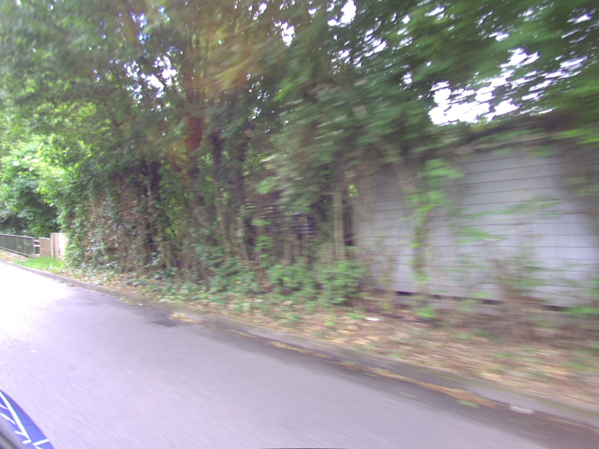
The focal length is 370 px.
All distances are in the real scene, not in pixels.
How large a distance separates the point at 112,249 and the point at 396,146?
8.98 metres

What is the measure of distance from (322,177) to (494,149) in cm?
221

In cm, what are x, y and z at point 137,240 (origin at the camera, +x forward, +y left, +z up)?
(986, 423, -42)

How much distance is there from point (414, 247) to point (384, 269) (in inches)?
28.7

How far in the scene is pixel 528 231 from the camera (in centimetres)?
403

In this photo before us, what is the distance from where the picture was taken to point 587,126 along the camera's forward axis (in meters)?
3.18

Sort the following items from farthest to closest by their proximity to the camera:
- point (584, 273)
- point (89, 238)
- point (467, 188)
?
point (89, 238)
point (467, 188)
point (584, 273)

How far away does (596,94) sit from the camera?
3.07 meters

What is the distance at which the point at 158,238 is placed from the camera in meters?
10.0

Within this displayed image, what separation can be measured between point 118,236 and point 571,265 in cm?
969

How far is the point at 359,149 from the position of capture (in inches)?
185

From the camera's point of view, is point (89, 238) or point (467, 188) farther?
point (89, 238)

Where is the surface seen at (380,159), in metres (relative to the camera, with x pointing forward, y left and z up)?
(4.59, -1.00, 0.77)

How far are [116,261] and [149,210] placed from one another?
10.0 feet

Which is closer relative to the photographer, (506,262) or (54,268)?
(506,262)

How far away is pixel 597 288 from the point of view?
3.81 meters

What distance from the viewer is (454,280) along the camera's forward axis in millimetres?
4891

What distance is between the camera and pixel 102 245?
10.7 metres

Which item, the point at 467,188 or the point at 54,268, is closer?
the point at 467,188

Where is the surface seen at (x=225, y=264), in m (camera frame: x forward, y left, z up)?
(7.50, 1.47, -0.78)

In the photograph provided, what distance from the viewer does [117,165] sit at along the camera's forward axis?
9.16m

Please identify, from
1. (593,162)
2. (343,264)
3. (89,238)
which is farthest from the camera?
(89,238)

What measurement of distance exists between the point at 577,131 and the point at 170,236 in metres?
9.63
